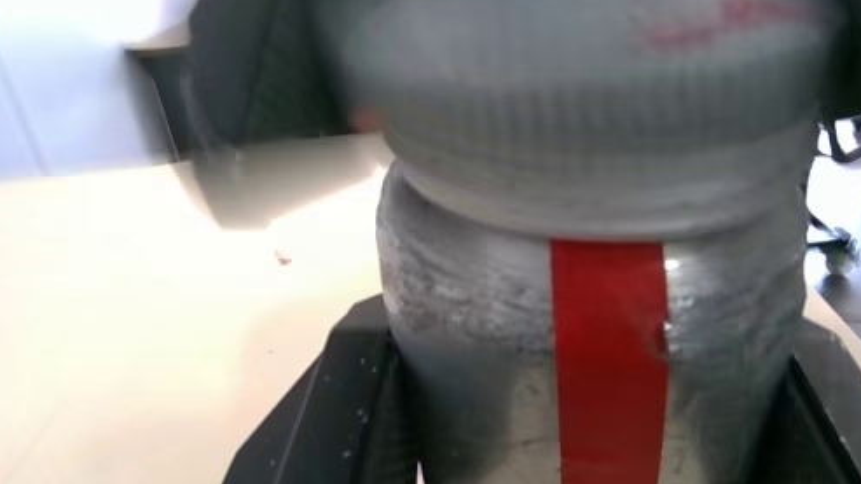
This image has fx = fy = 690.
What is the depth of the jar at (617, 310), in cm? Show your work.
Actual size ≈ 4.0 cm
Endpoints: (388, 310), (800, 310)
Size in the image = 800 − 388 = 412 px
Depth = focal length × actual size / size in the image = 690 × 4.0 / 412 = 6.7 cm
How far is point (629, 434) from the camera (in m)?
0.063
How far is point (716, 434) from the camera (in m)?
0.066
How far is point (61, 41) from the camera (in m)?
0.872
